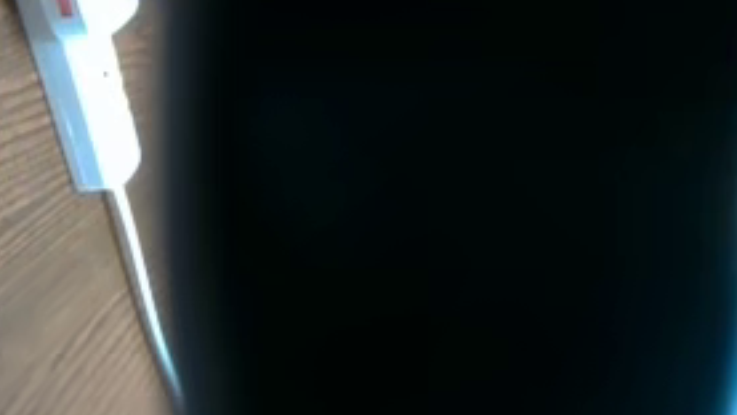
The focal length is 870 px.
Estimate the camera's range to the point at <102, 262>.
60 cm.
Please determine how far apart the point at <6, 224> and the point at <38, 214> are.
3 cm.
What's the z-distance of the point at <73, 325> from the camera?
56 cm.
What's the depth to the point at <38, 283>?
53 cm.
Depth estimate for the point at <38, 214>, please.
54 cm.
Estimate the distance from the camera to the point at <94, 150>.
57 cm.
How far back from the lens is the point at <59, 357>?
55 cm.
In this picture, how far from the camera is the point at <6, 224>?
51 cm.
